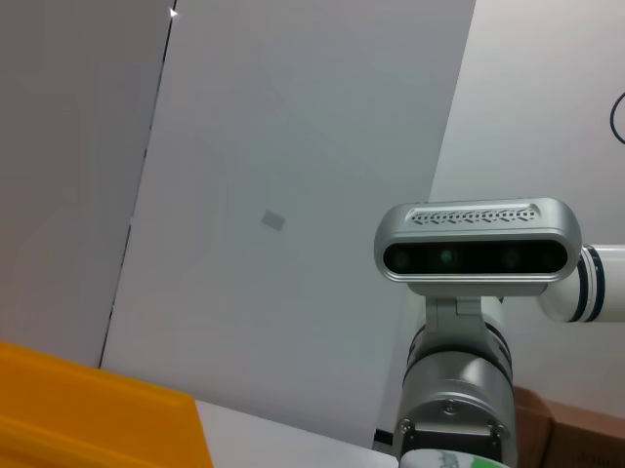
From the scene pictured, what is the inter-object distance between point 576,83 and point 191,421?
2.15 meters

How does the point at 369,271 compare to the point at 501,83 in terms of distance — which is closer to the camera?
the point at 369,271

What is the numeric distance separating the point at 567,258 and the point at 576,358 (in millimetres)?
2697

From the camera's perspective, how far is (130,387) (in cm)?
49.0

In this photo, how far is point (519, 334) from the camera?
268.9 centimetres

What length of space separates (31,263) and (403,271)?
478mm

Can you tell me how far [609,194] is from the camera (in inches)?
87.77

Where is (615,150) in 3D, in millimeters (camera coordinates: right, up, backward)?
(1136, 318, -2207)

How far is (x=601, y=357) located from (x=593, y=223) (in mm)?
729

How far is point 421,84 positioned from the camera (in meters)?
0.79

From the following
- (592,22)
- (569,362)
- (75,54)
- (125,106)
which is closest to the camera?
(75,54)

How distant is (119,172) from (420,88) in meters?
0.41

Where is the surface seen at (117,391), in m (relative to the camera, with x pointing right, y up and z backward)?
(-0.154, -0.127, -0.491)

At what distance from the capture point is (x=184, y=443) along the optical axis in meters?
0.48

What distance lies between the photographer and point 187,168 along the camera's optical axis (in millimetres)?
834

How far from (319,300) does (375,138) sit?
23.4cm

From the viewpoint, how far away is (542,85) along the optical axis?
2.21m

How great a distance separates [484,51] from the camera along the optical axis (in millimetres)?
2221

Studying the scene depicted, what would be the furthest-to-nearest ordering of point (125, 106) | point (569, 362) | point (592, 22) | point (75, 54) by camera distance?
point (569, 362)
point (592, 22)
point (125, 106)
point (75, 54)

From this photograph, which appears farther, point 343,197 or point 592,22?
point 592,22

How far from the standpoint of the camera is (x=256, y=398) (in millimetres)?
834

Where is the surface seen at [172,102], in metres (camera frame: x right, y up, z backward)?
(-0.186, 0.187, -0.833)

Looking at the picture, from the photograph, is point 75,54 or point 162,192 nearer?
point 75,54
